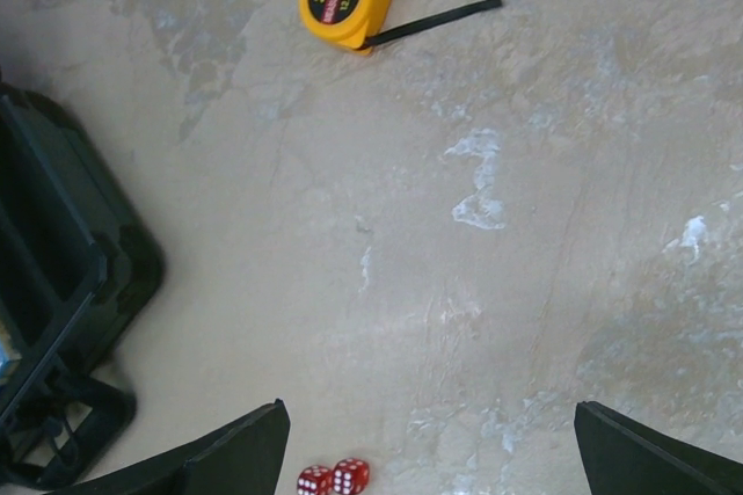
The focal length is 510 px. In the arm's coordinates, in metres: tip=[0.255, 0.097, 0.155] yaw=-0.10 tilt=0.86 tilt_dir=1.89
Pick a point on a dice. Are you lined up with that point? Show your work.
Dice: at (349, 468)
Spot straight below the gripper: (543, 355)
Error right in the picture ≈ -0.119 m
Error up in the picture ≈ -0.075 m
Picture right, in the arm's axes = (cos(yaw), sin(yaw)) = (cos(-0.10), sin(-0.10)) = (0.995, -0.100)
Picture up, in the arm's axes = (-sin(yaw), cos(yaw)) = (0.100, 0.995)
Move = error right * picture right + error up * picture up = -0.119 * (0.995, -0.100) + (-0.075) * (0.100, 0.995) = (-0.126, -0.063) m
Target = tip + move = (0.255, 0.097) + (-0.126, -0.063) = (0.129, 0.034) m
Distance to move = sqrt((-0.126)^2 + (-0.063)^2) = 0.141 m
Lined up (within 0.02 m)? 0.141 >= 0.02, so no
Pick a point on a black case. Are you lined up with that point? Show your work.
Black case: at (56, 242)
Spot straight below the gripper: (543, 355)
Error right in the picture ≈ -0.362 m
Error up in the picture ≈ 0.074 m
Picture right, in the arm's axes = (cos(yaw), sin(yaw)) = (cos(-0.10), sin(-0.10)) = (0.995, -0.100)
Picture up, in the arm's axes = (-sin(yaw), cos(yaw)) = (0.100, 0.995)
Move = error right * picture right + error up * picture up = -0.362 * (0.995, -0.100) + 0.074 * (0.100, 0.995) = (-0.353, 0.110) m
Target = tip + move = (0.255, 0.097) + (-0.353, 0.110) = (-0.098, 0.207) m
Distance to move = sqrt((-0.353)^2 + 0.110^2) = 0.370 m
Lined up (within 0.02 m)? 0.370 >= 0.02, so no
